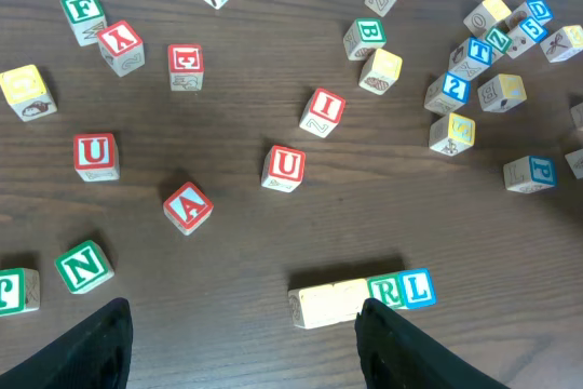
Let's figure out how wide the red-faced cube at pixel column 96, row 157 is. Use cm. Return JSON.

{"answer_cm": 3.3}

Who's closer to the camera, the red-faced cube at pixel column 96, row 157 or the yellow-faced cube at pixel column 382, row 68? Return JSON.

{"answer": "red-faced cube"}

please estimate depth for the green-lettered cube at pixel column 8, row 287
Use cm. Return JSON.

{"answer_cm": 24.2}

